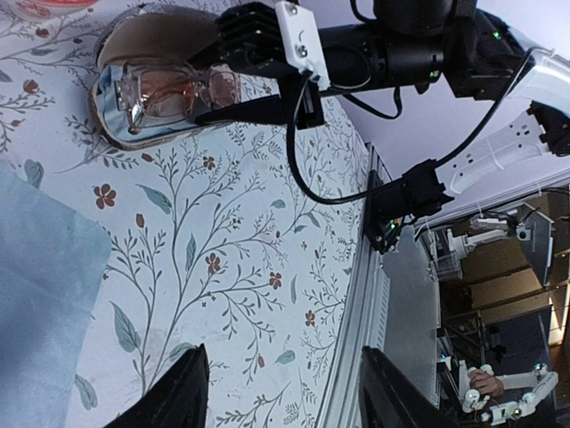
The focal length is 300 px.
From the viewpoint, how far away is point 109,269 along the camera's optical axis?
161 mm

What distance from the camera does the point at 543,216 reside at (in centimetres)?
68.3

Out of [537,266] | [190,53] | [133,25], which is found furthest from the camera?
[537,266]

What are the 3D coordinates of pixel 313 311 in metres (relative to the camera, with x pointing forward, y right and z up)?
(0.311, 0.034, -0.109)

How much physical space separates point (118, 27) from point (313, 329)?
31.9 cm

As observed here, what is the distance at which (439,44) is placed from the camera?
187 mm

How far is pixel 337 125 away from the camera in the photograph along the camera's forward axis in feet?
1.841

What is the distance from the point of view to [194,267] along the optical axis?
213 millimetres

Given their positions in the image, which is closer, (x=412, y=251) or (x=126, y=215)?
(x=126, y=215)

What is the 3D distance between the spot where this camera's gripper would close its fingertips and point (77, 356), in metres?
0.120

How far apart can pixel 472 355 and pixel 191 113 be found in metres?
3.579

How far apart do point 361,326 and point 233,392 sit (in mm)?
235

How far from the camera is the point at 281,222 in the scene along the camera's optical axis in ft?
1.039

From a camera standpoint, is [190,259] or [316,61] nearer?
[316,61]

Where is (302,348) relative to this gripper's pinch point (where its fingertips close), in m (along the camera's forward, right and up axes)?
(0.183, 0.019, -0.083)

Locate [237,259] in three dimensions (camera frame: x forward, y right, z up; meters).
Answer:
(0.249, -0.038, -0.042)

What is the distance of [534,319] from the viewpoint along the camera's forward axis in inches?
98.04

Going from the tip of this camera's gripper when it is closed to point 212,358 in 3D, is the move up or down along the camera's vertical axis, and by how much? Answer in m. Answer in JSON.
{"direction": "down", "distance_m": 0.054}

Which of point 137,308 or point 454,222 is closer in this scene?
point 137,308

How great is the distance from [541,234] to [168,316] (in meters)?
1.000

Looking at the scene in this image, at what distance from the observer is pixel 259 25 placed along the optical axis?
12.0 cm

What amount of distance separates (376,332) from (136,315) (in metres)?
0.357

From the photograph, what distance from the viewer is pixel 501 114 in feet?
1.841

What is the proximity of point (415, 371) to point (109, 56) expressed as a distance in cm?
67.4

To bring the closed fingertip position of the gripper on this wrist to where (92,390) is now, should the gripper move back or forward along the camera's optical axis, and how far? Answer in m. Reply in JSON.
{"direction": "forward", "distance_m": 0.031}

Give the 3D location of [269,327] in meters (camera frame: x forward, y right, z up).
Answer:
(0.252, -0.011, -0.103)

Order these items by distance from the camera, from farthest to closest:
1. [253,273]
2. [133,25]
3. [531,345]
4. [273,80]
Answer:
[531,345]
[273,80]
[253,273]
[133,25]
